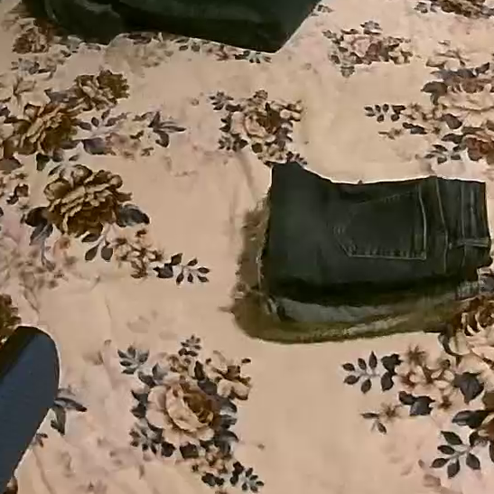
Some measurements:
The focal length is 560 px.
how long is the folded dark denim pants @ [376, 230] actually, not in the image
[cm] Approximately 30.7 cm
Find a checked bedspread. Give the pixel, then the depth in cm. Not in frame
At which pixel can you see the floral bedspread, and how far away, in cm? [189, 459], 65.7 cm
